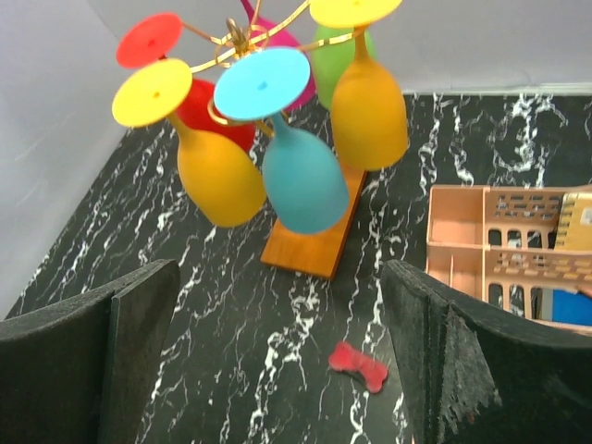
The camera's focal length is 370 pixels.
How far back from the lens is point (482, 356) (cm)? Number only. 7.4
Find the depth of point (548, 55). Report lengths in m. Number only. 0.568
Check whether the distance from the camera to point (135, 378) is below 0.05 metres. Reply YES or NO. NO
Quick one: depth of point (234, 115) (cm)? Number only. 25.4
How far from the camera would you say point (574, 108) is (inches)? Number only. 22.0
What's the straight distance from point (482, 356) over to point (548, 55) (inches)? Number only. 26.7
